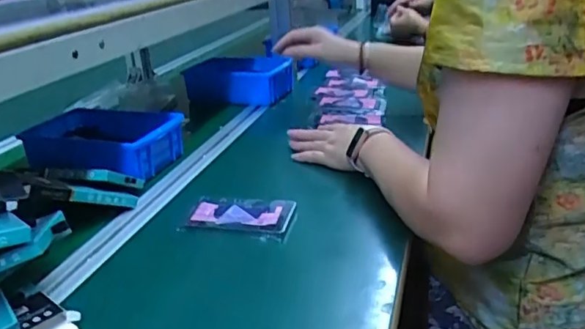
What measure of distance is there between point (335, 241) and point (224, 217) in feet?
0.416

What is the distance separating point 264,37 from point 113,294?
34.87 inches

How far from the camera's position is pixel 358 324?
1.486 feet

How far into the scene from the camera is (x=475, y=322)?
2.086 ft

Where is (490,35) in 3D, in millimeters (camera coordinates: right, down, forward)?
(151, -99, 415)

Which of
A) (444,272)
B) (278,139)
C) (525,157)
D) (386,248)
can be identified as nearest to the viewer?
(525,157)

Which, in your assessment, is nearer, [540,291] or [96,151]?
[540,291]

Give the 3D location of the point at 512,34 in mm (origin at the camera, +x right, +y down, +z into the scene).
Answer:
(165, -98, 408)

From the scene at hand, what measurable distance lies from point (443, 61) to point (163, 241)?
12.98 inches

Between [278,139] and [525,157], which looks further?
[278,139]

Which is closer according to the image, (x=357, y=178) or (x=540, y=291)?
(x=540, y=291)

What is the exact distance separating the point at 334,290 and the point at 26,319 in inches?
10.33

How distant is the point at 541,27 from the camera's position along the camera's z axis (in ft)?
1.324

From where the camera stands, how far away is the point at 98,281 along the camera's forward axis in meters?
0.525

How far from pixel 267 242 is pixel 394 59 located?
534 millimetres

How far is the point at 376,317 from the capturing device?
0.451 m

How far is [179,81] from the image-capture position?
3.424 feet

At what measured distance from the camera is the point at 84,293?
50.7 cm

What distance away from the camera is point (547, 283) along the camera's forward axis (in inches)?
22.83

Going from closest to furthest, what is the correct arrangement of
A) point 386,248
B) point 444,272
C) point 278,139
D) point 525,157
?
point 525,157 < point 386,248 < point 444,272 < point 278,139

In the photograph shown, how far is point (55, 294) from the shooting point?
0.499 m

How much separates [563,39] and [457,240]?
0.611 feet

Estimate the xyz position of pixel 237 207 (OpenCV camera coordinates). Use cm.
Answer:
(-6.2, 4.9, 62.1)
